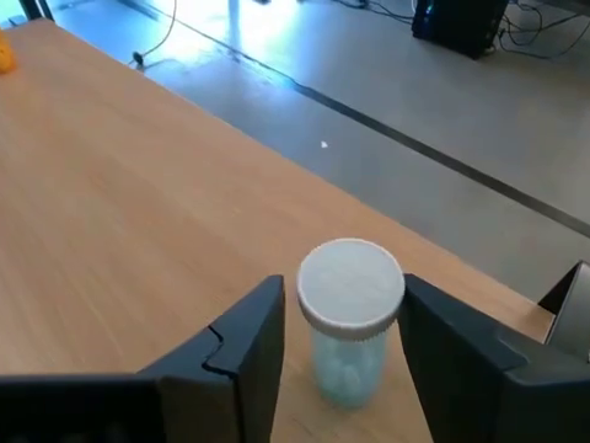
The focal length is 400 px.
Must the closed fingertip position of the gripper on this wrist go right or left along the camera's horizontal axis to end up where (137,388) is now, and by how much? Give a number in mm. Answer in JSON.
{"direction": "left", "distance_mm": 28}

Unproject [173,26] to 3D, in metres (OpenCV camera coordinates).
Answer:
(-0.746, -1.205, 2.477)

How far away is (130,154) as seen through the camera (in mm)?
214

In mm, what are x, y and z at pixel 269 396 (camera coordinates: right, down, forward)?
(-5, 36, 82)

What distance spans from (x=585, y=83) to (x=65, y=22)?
10.171 ft

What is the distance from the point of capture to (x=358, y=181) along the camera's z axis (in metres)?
1.63

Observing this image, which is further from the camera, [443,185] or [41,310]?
[443,185]

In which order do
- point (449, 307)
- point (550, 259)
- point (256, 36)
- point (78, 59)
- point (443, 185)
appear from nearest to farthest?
point (449, 307)
point (78, 59)
point (550, 259)
point (443, 185)
point (256, 36)

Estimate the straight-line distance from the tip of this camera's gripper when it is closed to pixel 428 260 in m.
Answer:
0.08

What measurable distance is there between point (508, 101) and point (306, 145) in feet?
3.78

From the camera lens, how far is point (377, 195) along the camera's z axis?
158.5 centimetres

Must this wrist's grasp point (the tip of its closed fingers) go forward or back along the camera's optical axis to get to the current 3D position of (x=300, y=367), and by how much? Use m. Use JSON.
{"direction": "forward", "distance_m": 0.034}

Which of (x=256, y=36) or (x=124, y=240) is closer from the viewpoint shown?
(x=124, y=240)

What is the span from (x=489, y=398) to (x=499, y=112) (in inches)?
88.81

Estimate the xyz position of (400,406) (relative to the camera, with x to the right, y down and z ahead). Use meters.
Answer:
(0.036, 0.063, 0.135)

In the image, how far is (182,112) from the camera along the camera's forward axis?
23.8 centimetres

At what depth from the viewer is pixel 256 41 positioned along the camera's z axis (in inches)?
94.20

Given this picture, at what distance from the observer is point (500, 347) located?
0.06 m

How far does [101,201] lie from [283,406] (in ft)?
0.42

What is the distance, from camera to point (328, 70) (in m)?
2.20

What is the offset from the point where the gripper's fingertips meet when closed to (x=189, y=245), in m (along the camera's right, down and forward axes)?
(-0.060, -0.008, 0.067)

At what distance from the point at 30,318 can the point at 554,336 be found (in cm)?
18.4

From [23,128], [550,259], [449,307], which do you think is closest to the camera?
[449,307]

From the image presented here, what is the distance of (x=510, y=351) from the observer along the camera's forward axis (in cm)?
6.3

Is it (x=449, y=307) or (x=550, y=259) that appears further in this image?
(x=550, y=259)

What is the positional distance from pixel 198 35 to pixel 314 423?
2.65m

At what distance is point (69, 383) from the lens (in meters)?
0.04
